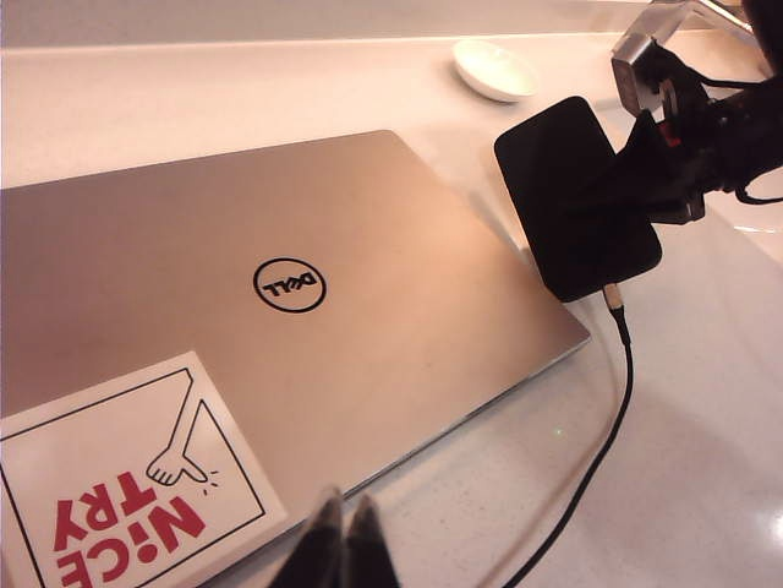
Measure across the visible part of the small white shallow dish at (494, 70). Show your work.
Real span ≈ 9.7 cm
Edges: (453, 56), (534, 88)
Apparent span = √((534 − 453)² + (88 − 56)²) = 87 px
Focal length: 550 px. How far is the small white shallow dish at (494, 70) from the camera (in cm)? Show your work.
Depth = focal length × real span ÷ apparent span = 550 × 9.7 ÷ 87 = 61.3 cm
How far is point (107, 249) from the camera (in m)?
0.285
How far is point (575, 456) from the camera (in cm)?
32.2
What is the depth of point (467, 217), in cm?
40.1
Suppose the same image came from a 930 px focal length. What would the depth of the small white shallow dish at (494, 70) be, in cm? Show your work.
Depth = focal length × real span ÷ apparent span = 930 × 9.7 ÷ 87 = 103.7 cm
